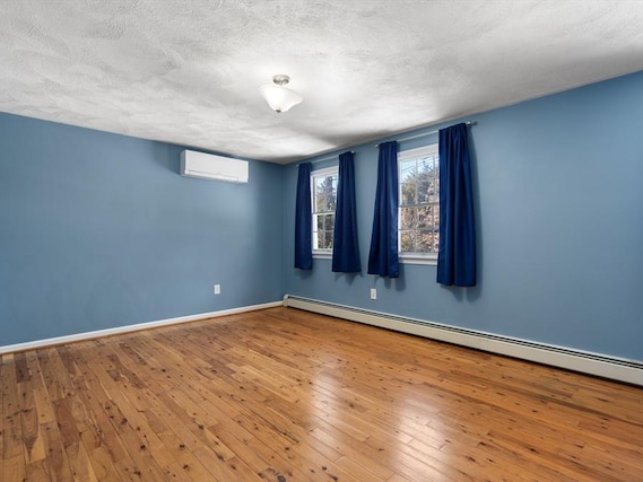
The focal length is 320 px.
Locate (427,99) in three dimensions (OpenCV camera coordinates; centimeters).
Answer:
(98, -130, 297)

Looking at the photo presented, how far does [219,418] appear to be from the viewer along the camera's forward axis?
2031mm

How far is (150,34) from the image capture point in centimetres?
204

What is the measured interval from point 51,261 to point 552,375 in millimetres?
4911

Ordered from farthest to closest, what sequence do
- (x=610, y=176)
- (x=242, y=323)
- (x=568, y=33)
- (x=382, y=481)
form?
(x=242, y=323) > (x=610, y=176) > (x=568, y=33) > (x=382, y=481)

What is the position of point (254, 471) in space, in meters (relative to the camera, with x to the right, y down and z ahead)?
(-0.32, 1.10, 1.56)

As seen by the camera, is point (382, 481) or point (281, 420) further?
point (281, 420)

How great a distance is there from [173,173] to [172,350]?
231 centimetres

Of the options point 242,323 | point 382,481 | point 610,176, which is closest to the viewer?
point 382,481

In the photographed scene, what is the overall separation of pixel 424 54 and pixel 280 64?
40.2 inches

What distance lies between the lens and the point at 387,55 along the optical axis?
2.26 metres

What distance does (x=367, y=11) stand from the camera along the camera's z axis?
182cm

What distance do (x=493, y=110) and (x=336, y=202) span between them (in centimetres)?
225

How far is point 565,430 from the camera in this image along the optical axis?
72.4 inches

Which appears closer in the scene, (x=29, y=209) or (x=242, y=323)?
(x=29, y=209)

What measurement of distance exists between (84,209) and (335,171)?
3.17 meters

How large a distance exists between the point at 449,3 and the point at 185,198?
12.5 feet

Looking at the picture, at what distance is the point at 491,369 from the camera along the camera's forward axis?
2.74 metres

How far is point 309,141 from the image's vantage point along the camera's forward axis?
14.0 feet

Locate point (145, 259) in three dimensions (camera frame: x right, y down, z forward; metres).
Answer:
(-2.21, 0.23, 4.13)

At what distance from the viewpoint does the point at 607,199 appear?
2.56 metres

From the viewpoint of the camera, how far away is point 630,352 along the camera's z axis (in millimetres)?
2444

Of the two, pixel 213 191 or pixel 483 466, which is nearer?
pixel 483 466
